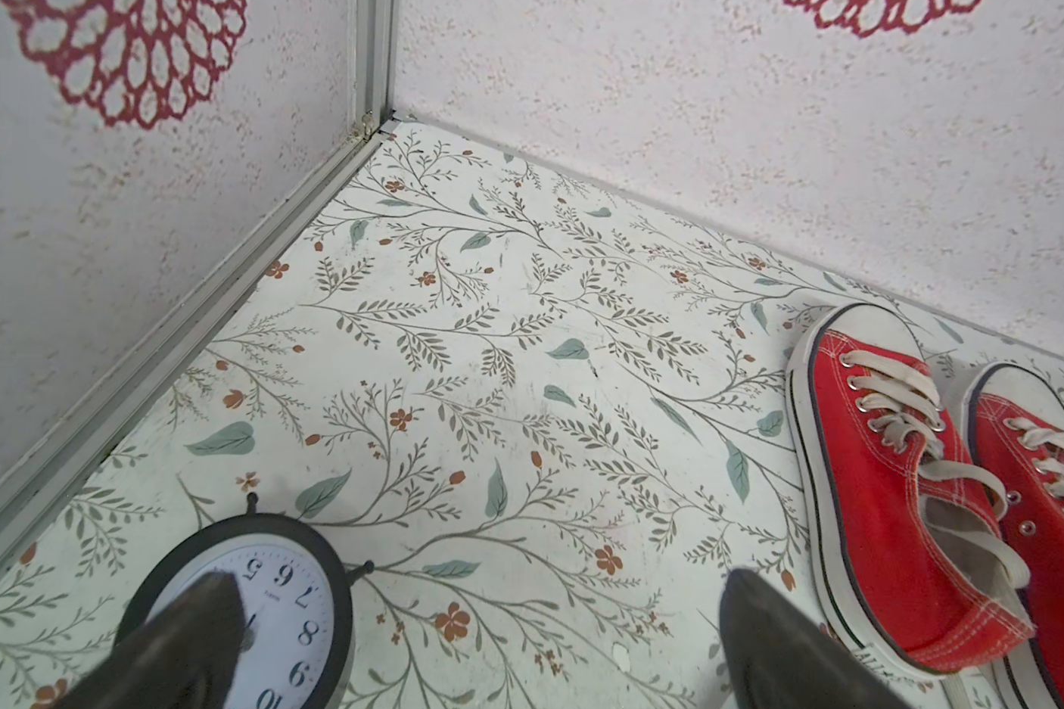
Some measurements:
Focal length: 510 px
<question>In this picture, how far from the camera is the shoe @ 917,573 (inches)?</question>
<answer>about 9.7 in</answer>
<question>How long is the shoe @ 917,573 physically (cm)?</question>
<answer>about 21.8 cm</answer>
